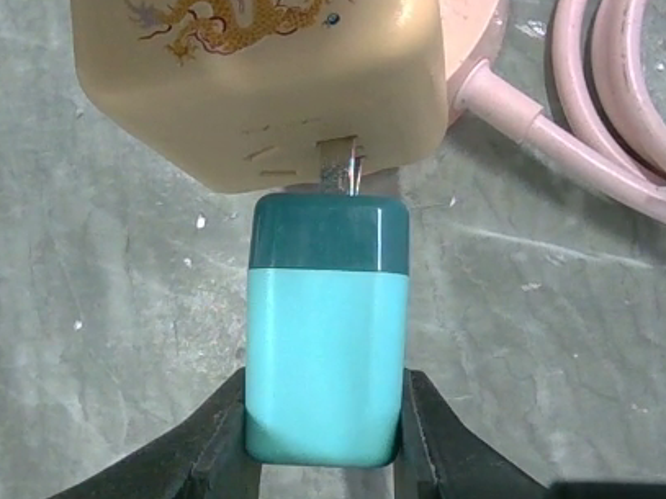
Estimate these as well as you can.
Input: How wide does the teal USB charger plug at pixel (331, 239) measure (cm)? Just the number.
Output: 2.6
Input: What's the end-to-end length of the teal USB charger plug at pixel (331, 239) (cm)? Just the number.
Output: 4.4
